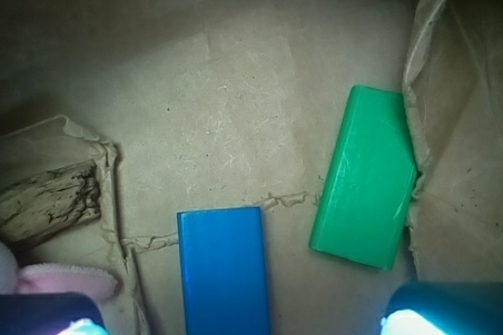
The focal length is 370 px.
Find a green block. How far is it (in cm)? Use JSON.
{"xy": [365, 178], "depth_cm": 12.6}
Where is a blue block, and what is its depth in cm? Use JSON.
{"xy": [223, 295], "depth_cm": 12.6}
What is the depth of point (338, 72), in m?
0.14
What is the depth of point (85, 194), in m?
0.14
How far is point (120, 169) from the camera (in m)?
0.14
